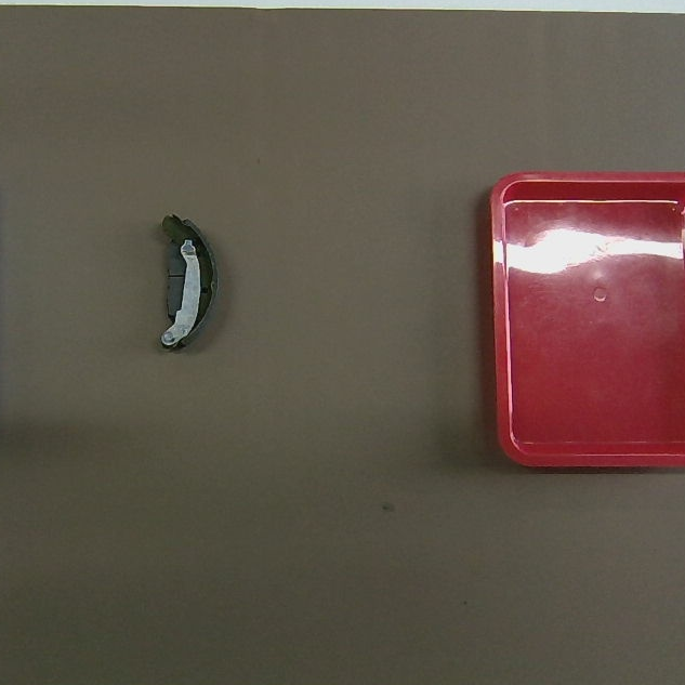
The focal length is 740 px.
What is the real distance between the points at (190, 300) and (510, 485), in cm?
41.9
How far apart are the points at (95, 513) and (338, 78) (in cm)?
58.2
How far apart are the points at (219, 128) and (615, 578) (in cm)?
68.2
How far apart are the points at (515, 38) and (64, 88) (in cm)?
54.6
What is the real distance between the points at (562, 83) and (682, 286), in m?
0.276
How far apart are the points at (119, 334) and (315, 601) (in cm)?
37.0
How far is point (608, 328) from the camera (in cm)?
85.1
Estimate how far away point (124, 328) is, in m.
0.853
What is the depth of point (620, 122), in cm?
88.5
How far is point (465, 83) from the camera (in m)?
0.889
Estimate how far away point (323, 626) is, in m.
0.817
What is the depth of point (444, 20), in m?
0.894
